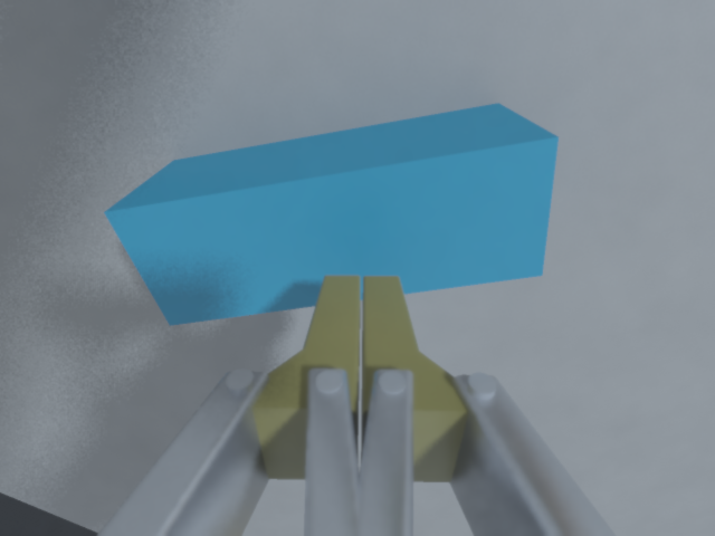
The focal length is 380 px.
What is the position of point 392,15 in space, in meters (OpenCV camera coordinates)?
(0.011, -0.081, 0.121)

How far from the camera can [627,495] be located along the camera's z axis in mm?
284

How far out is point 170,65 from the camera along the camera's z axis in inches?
5.05

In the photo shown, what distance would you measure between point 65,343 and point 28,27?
14.8 cm

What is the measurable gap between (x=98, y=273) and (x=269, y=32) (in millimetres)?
131

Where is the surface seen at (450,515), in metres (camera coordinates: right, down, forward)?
(0.074, 0.197, 0.301)

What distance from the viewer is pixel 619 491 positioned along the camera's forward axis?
11.08 inches

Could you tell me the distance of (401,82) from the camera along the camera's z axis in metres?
0.13

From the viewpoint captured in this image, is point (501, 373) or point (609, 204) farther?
point (501, 373)

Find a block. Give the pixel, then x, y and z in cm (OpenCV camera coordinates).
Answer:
[343, 213], at (-0.4, -1.5, 10.6)

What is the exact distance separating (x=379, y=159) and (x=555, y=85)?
0.08 metres

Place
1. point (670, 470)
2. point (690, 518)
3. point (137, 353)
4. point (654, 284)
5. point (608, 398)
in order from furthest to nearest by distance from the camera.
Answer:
point (690, 518), point (670, 470), point (608, 398), point (137, 353), point (654, 284)

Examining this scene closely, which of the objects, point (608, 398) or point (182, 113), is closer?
point (182, 113)

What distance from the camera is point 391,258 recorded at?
0.11 metres

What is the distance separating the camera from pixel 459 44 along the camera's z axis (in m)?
0.12

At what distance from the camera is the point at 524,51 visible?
12.6 cm

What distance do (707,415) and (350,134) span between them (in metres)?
0.28

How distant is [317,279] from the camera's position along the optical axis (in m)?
0.12
